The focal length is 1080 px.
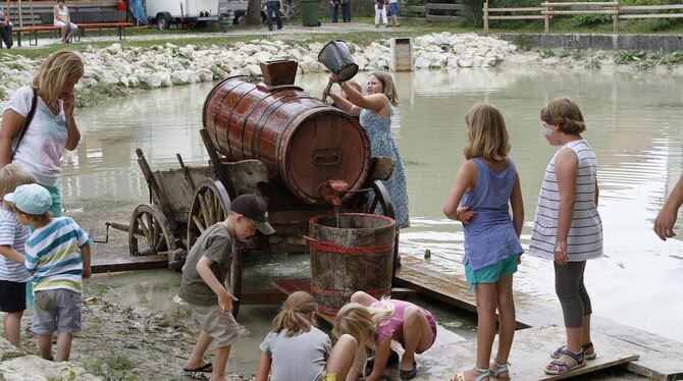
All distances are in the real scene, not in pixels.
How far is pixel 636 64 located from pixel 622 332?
25.3 metres

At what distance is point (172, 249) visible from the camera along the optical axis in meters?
8.48

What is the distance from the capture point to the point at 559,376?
5520 mm

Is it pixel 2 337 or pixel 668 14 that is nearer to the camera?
pixel 2 337

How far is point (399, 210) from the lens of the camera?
26.8 feet

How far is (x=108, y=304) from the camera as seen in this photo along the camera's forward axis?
7672 mm

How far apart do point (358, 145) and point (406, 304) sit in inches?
70.9

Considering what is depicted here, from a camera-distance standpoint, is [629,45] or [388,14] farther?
[388,14]

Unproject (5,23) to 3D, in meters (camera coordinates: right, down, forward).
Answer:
(-8.44, -4.19, 27.08)

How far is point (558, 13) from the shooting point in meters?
36.8

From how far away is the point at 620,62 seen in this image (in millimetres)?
31172

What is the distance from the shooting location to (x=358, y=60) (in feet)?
105

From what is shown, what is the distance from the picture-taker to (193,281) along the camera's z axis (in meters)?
5.86

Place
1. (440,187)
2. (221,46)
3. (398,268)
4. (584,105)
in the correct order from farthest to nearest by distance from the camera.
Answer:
(221,46), (584,105), (440,187), (398,268)

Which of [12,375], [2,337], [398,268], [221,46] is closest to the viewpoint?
[12,375]

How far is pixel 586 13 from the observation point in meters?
36.2

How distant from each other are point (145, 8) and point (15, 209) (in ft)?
109

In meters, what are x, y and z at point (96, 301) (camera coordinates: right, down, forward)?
(-1.76, 0.79, 7.72)

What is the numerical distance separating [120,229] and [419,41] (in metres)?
26.7

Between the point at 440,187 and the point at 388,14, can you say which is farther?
the point at 388,14

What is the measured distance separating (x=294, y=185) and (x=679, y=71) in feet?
77.7

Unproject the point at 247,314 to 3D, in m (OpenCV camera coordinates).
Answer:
(-0.67, 0.88, 7.68)

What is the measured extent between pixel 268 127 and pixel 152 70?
20945 mm
